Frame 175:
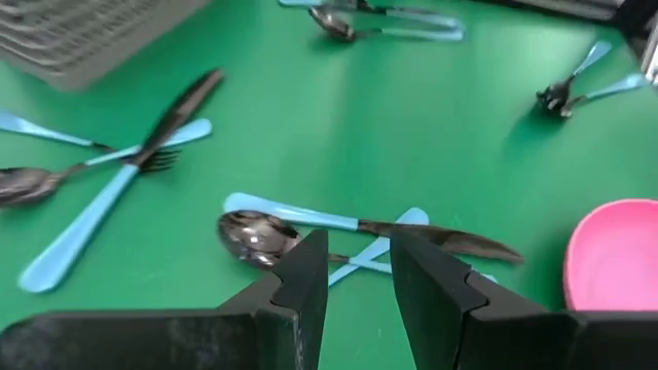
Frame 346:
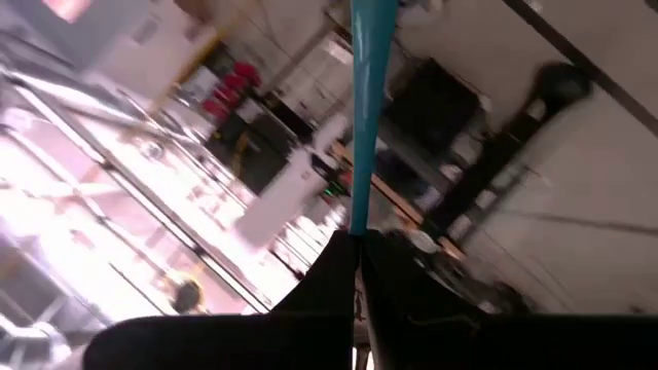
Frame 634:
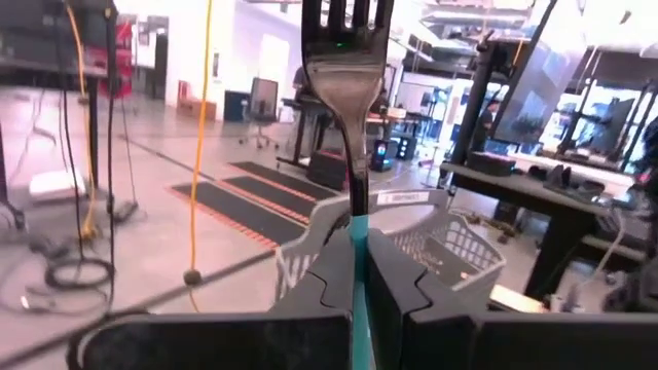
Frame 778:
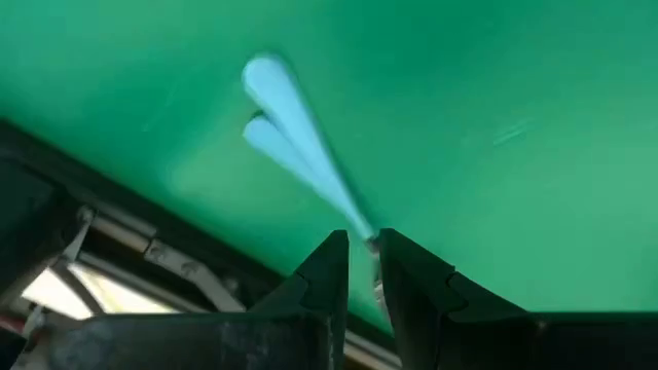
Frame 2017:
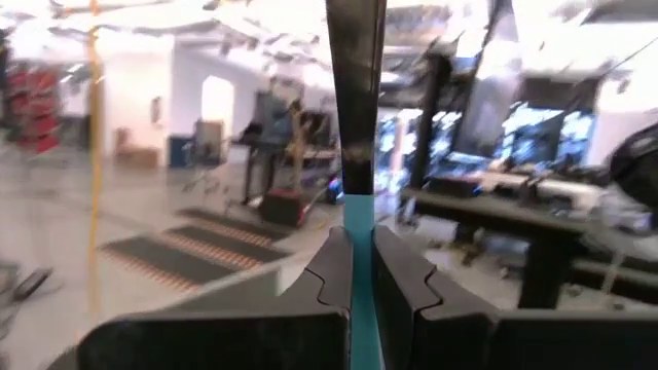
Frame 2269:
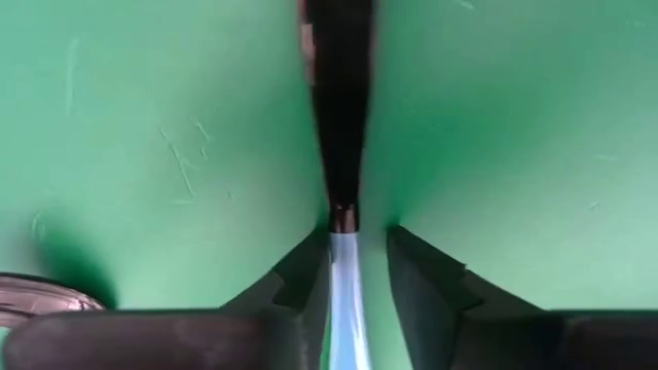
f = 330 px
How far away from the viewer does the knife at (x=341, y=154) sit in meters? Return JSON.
{"value_m": 0.085}

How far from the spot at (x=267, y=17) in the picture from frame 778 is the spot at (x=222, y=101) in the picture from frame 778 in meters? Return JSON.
{"value_m": 0.042}

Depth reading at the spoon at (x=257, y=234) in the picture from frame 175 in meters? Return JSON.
{"value_m": 0.218}

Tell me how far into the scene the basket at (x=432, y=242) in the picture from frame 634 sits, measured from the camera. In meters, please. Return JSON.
{"value_m": 0.448}

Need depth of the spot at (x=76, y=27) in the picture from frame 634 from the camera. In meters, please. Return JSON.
{"value_m": 1.993}

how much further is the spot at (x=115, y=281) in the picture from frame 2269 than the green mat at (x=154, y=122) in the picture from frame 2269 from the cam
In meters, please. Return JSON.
{"value_m": 0.025}

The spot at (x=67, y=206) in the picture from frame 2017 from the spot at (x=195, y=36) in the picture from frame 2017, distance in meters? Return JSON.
{"value_m": 2.917}

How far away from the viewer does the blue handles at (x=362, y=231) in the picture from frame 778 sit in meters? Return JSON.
{"value_m": 0.187}

